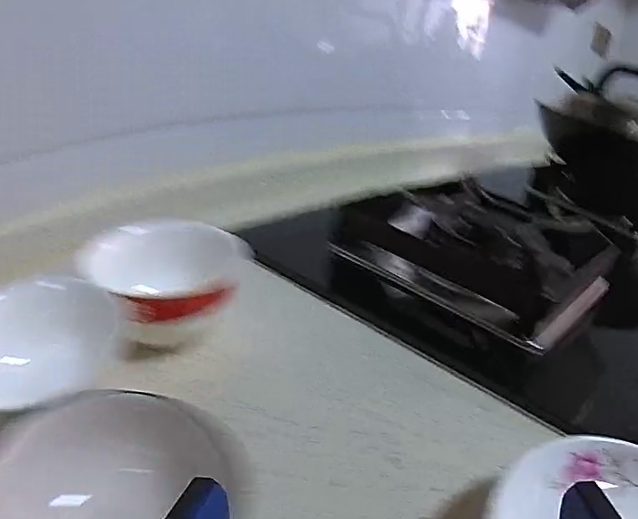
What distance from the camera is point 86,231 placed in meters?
0.44

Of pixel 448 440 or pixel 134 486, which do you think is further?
pixel 448 440

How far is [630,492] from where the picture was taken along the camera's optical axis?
0.685ft

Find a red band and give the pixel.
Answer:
(181,304)

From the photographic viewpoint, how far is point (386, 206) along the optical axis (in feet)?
1.45

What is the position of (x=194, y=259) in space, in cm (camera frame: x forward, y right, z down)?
(35.9, -8.8, -0.2)

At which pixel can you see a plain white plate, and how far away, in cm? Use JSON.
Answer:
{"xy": [68, 490], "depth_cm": 18.5}

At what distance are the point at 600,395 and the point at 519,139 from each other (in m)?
0.91

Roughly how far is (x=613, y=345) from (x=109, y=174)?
47.1 cm

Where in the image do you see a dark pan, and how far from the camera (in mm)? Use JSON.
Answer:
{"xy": [619, 147], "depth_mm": 624}

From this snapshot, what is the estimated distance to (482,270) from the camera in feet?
1.17

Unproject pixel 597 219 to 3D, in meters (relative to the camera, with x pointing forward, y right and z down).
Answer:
(0.688, 0.409, -0.073)

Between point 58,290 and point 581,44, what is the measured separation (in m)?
1.39

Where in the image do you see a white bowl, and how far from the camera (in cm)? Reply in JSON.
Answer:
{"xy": [22, 343], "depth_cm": 25.9}

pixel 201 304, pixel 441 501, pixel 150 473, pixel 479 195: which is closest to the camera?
pixel 150 473

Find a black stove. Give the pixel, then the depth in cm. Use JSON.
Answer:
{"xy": [485, 289], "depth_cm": 36.0}

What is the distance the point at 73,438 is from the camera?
0.19 meters

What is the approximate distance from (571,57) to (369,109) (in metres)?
0.81

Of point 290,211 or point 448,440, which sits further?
point 290,211

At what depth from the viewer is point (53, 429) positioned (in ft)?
0.60

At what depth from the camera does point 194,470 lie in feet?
0.63

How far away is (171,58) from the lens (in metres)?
0.45
